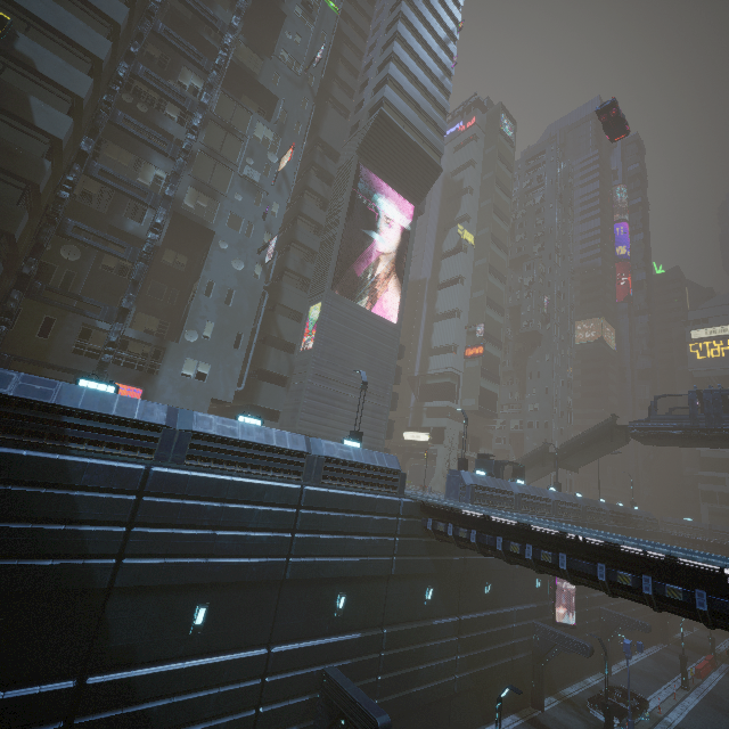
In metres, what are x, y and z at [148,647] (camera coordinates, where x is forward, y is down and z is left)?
(11.72, 9.10, 6.94)

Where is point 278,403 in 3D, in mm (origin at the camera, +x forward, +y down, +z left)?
(30562, 3295, 7211)

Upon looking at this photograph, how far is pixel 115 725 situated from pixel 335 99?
48.4 metres

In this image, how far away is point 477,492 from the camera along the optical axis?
80.3 feet

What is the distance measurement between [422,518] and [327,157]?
34850 mm

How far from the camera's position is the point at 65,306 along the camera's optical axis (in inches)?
775

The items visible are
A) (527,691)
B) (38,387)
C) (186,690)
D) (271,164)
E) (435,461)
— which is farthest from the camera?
(435,461)

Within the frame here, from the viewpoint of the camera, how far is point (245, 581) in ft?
44.8

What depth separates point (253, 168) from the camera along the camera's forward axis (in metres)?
30.0

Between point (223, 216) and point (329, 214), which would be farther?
point (329, 214)

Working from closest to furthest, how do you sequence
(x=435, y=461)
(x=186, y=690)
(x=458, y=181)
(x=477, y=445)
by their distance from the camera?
1. (x=186, y=690)
2. (x=435, y=461)
3. (x=477, y=445)
4. (x=458, y=181)

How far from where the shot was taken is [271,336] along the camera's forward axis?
1233 inches

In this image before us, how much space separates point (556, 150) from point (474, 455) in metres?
68.0

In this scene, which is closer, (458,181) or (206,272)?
(206,272)

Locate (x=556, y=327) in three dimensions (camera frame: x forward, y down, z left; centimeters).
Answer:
(6775, -688, -3567)

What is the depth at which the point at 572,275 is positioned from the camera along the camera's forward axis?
7444 centimetres

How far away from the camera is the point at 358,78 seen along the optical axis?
4169cm

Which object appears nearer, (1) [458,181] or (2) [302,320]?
(2) [302,320]

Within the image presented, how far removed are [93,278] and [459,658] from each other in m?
31.8

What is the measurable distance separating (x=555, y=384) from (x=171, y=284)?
61.2 meters

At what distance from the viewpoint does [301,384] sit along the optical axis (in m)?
29.6

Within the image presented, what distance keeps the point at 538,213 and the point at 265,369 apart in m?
71.9

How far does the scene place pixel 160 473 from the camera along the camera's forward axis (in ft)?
40.4
